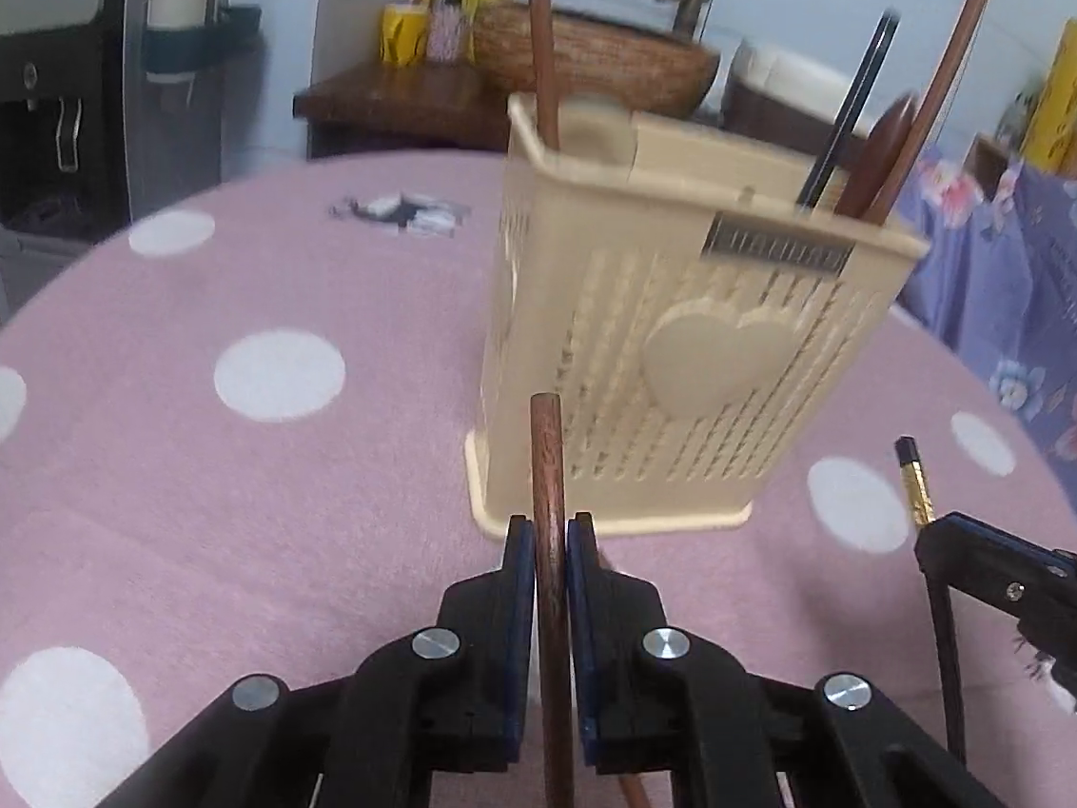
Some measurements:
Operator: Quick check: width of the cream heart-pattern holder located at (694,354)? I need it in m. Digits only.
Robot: 0.051
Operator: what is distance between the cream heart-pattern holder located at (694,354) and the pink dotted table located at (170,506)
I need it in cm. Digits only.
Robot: 21.4
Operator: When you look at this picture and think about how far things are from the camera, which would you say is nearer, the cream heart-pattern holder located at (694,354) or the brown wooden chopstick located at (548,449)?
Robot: brown wooden chopstick
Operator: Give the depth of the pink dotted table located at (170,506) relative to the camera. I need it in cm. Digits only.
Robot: 20.2
